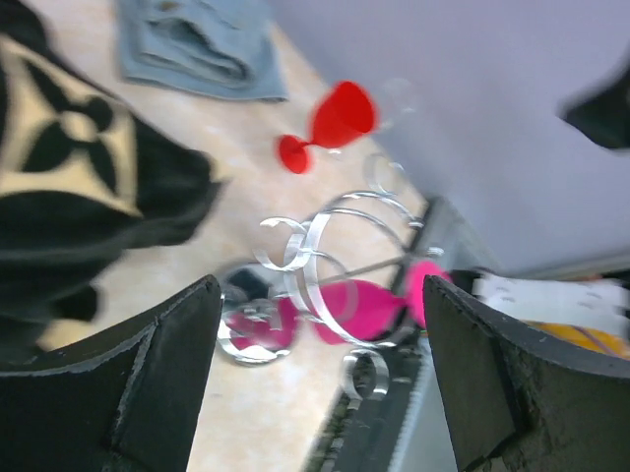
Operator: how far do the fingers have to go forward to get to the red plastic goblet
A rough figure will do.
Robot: Measured along the approach axis, the fingertips are short of the red plastic goblet by 41 cm.
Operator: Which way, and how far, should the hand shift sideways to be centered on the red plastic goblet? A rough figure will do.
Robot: The horizontal offset in the image from the tool tip to the red plastic goblet is 3 cm right.
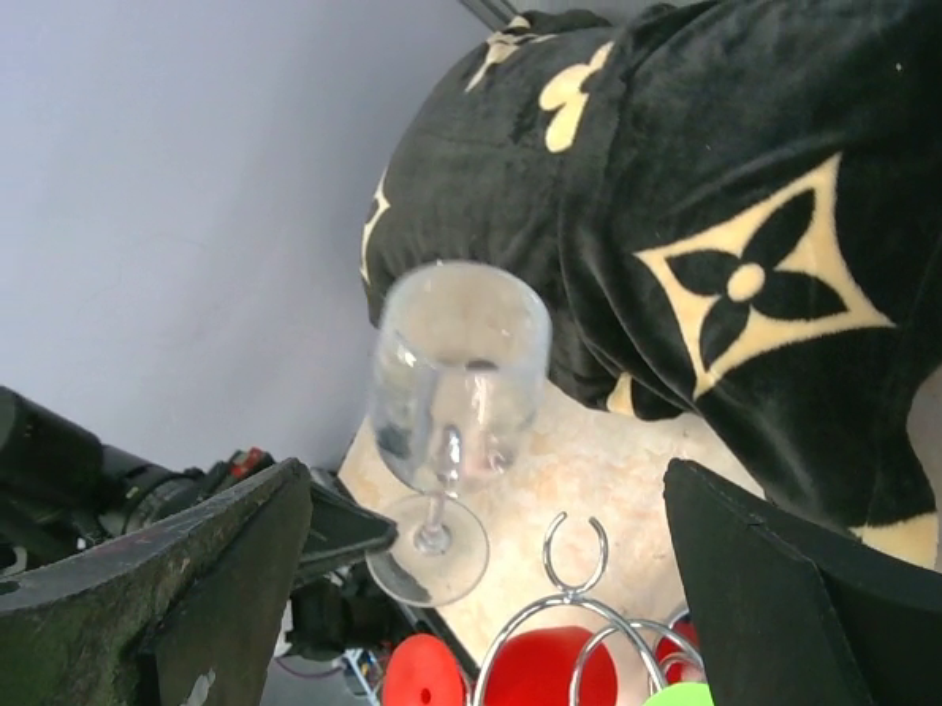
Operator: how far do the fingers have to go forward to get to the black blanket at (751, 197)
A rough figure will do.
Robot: Measured along the approach axis, the fingertips are short of the black blanket by 24 cm.
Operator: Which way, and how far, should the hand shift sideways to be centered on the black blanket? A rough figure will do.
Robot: The horizontal offset in the image from the tool tip to the black blanket is 15 cm right.
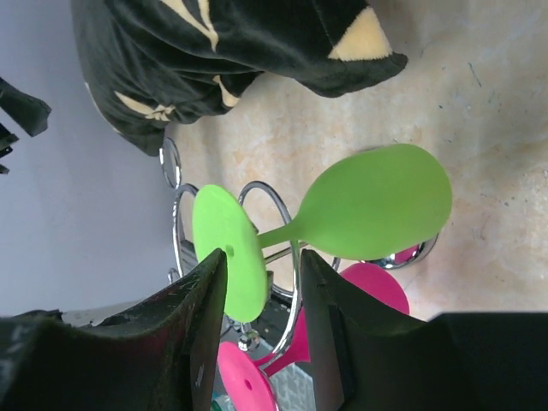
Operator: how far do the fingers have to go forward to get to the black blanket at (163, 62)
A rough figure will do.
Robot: Measured along the approach axis, the fingertips are short of the black blanket by 31 cm.
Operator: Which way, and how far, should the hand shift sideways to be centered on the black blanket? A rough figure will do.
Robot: The horizontal offset in the image from the tool tip to the black blanket is 13 cm left.
